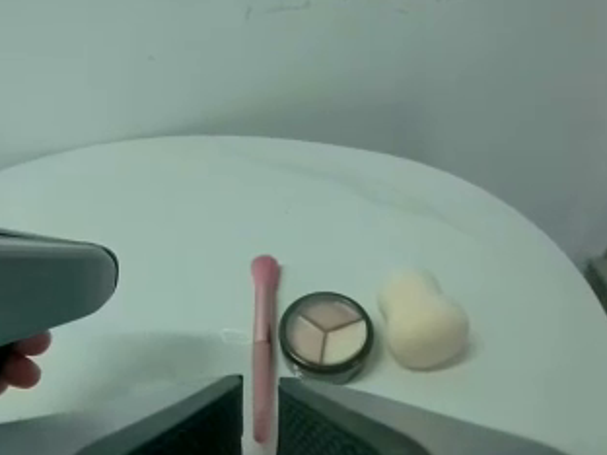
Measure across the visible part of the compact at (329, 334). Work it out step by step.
Actual size ≈ 4.8 cm
Edge pixels: (279, 334), (372, 334)
Apparent size = 372 − 279 = 93 px
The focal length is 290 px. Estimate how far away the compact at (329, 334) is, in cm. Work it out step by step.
Distance from the camera = focal length × actual size / apparent size = 290 × 4.8 / 93 = 15.0 cm
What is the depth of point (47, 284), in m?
0.082
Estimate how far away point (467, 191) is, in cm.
25.8
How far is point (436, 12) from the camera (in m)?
0.310
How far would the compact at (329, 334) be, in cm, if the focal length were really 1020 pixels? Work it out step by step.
Distance from the camera = focal length × actual size / apparent size = 1020 × 4.8 / 93 = 52.6 cm
